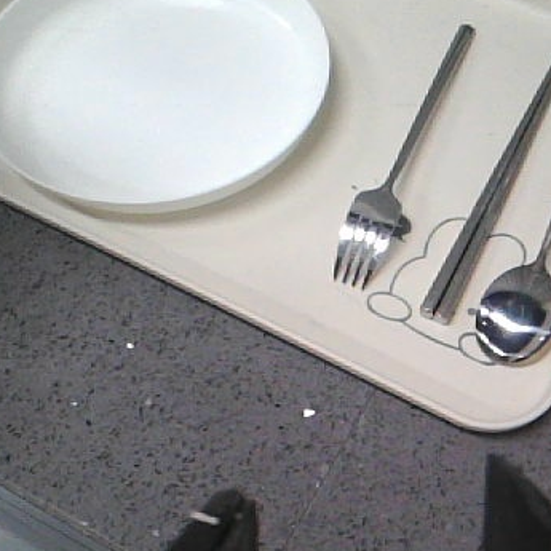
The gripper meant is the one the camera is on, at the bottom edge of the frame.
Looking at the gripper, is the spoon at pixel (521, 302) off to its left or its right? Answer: right
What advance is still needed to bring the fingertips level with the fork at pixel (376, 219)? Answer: 27.9 cm
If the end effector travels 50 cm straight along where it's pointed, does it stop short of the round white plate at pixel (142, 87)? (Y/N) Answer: N
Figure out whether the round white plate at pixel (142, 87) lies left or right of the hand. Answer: left
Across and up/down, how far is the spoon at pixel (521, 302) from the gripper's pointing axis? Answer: 6.9 cm right / 4.3 cm down
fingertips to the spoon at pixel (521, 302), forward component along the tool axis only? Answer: 24.0 cm
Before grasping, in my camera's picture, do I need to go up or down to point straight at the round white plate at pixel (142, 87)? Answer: up
